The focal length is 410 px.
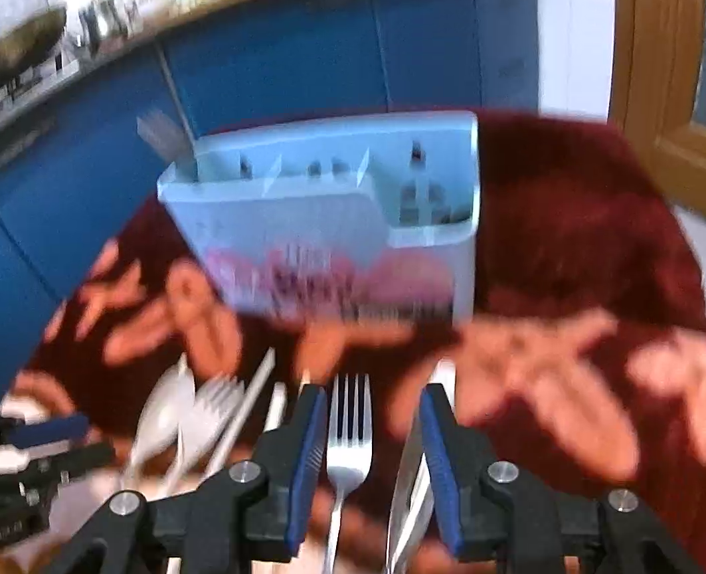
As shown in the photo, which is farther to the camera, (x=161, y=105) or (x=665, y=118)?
(x=665, y=118)

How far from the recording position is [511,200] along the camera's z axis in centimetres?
32.3

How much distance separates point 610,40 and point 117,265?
1478 mm

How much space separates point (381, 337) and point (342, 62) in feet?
2.45

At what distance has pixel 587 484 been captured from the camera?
0.16 meters

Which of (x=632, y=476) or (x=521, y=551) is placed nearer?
(x=521, y=551)

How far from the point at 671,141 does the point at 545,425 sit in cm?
138.2

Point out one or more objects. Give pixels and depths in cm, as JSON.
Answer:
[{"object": "metal fork", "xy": [347, 430], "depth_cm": 20.8}, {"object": "box", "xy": [329, 224], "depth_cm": 21.0}]

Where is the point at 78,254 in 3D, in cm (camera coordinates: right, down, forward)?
(-50.6, -6.2, 62.7)

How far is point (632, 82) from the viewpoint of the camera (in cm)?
99.3

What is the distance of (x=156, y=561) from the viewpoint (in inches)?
2.48

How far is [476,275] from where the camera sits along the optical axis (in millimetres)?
290

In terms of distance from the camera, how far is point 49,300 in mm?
615

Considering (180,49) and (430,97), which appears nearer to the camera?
(180,49)

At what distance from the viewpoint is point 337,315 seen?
0.27 meters

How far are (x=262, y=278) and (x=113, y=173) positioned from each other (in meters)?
0.54

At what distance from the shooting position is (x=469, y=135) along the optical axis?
21.0cm

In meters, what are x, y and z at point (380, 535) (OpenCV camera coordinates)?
(0.012, 0.118, 0.169)
